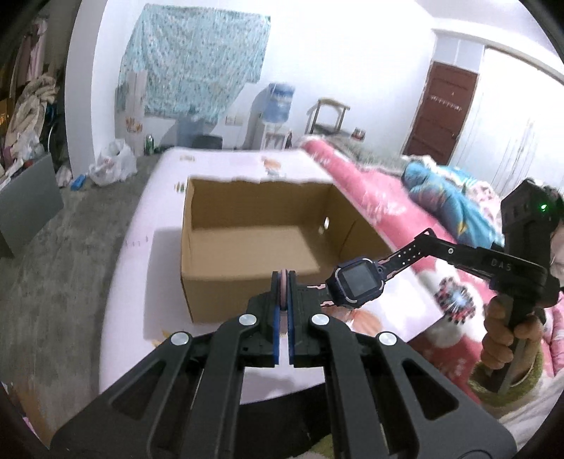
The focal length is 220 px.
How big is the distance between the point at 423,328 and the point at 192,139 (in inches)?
78.40

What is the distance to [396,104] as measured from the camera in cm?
229.2

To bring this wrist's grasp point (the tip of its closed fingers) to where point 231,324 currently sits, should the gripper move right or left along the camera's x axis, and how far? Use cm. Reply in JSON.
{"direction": "left", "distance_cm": 1.9}

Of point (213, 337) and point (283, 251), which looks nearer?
point (213, 337)

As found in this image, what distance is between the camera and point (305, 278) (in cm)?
24.6

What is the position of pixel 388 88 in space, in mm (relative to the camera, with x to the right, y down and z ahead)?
(1323, -1713, 2106)

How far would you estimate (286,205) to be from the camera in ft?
1.44

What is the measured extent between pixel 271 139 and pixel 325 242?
1.70 m

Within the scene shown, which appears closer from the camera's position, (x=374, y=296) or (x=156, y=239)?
(x=374, y=296)

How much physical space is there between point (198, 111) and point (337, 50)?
5.090 ft

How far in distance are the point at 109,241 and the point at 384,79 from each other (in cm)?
305.6

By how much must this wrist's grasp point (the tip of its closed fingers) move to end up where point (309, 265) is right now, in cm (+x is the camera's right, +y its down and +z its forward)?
(4.8, 4.0, 26.0)

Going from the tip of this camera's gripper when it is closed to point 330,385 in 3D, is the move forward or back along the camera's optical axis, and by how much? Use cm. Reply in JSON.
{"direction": "back", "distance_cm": 8.0}

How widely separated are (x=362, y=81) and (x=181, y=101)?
1.95m

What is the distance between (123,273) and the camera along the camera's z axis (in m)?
0.28

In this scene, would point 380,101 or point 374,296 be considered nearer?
point 374,296

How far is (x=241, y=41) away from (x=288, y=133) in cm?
107.9

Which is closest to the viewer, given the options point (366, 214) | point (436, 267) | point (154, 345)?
point (154, 345)

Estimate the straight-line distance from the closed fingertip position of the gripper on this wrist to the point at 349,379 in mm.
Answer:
85

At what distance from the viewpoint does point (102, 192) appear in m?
1.07

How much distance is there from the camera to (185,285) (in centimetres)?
19.9

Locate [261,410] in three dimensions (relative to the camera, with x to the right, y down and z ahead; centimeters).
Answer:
(-2.7, 22.1, 18.6)

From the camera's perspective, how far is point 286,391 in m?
0.21

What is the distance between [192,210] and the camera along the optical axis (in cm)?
37.6

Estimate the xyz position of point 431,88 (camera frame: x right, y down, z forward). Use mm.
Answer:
(2119, -1947, 2077)

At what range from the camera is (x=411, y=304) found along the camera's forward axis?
1.137 feet

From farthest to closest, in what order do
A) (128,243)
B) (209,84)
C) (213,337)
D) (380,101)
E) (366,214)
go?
(380,101) → (209,84) → (366,214) → (128,243) → (213,337)
